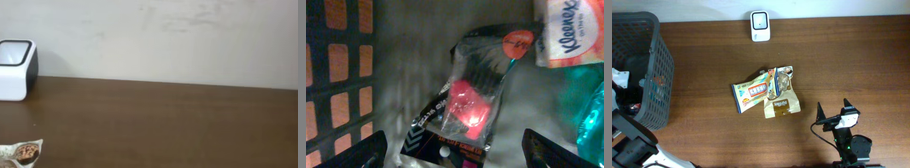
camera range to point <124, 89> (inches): 23.3
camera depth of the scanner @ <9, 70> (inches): 19.1
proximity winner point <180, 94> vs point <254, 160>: point <254, 160>
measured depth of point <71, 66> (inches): 24.6
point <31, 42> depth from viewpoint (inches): 21.8
